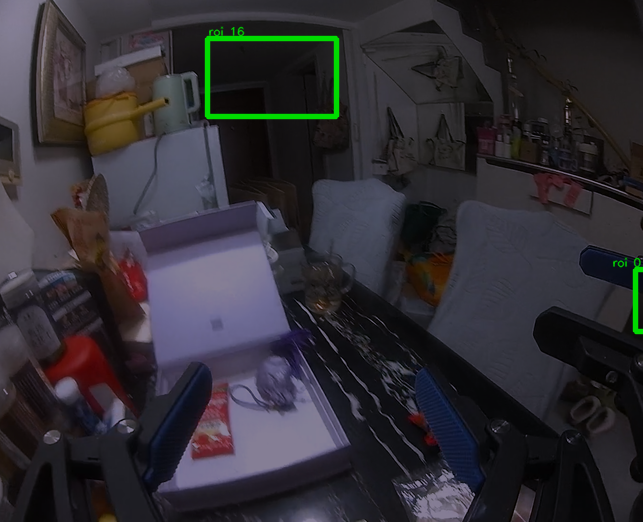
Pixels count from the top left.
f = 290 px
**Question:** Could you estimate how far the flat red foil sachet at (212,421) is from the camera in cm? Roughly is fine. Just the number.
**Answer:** 34

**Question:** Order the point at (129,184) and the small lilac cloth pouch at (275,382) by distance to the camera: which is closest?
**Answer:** small lilac cloth pouch at (275,382)

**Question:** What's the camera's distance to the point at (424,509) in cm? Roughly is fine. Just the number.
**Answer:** 21

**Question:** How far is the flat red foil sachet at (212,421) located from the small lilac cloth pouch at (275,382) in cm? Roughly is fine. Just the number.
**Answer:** 11

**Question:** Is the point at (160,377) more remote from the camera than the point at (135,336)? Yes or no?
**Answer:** no

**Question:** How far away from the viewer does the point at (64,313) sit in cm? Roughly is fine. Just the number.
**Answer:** 31

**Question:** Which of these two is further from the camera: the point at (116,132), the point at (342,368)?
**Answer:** point at (116,132)

